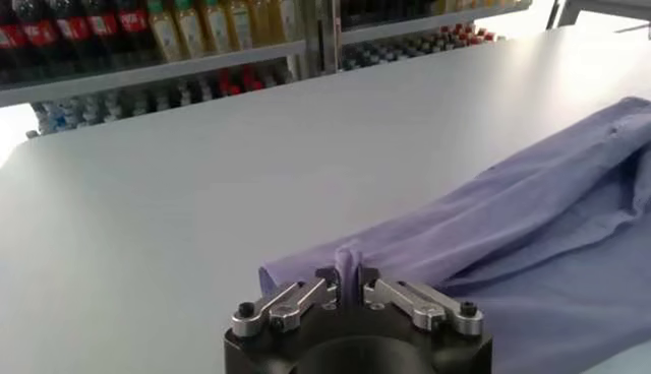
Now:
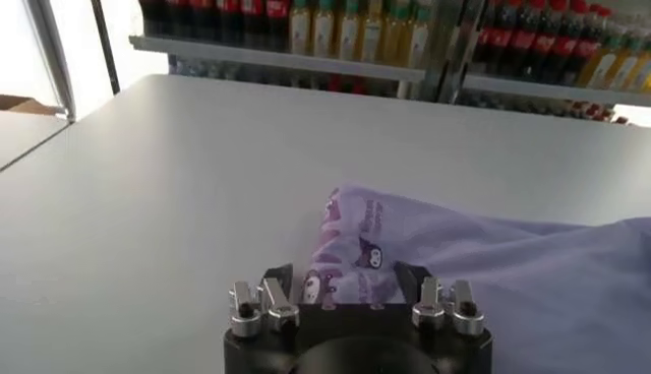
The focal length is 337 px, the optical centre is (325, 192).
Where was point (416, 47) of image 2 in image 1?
[288, 19]
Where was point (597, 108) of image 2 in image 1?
[460, 26]
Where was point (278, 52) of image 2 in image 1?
[153, 65]
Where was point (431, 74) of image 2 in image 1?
[310, 40]
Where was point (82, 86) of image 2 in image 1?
out of view
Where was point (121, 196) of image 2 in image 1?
[54, 284]
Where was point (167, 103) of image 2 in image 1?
[58, 169]
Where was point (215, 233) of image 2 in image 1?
[160, 281]
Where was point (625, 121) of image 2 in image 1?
[486, 33]
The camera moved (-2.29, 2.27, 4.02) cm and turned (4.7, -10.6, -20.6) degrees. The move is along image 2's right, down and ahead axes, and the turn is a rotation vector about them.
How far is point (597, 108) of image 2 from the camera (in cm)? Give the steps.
In image 1: (460, 26)
Lens distortion: small
With the camera's turn undone = (460, 26) rotated by (-4.7, 10.6, 20.6) degrees = (583, 115)
Shift in x = 583 − 597 = -14 px
Pixels from centre = 583 − 325 = 258 px
Depth = (focal length × move right − pixels from centre × move ahead) ÷ shift = (337 × (-2.29) − 258 × 4.02) ÷ (-14) = (-771.73 − 1037.16) ÷ (-14) = -1808.89 ÷ (-14) = 129.2 cm
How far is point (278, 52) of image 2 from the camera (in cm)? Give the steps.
In image 1: (153, 65)
Lens distortion: small
With the camera's turn undone = (153, 65) rotated by (-4.7, 10.6, 20.6) degrees = (273, 65)
Shift in y = 65 − 52 = 13 px
Pixels from centre = 65 − 192 = -127 px
Depth = (focal length × move down − pixels from centre × move ahead) ÷ shift = (337 × 2.27 − (-127) × 4.02) ÷ 13 = (764.99 − (-510.54)) ÷ 13 = 1275.53 ÷ 13 = 98.1 cm
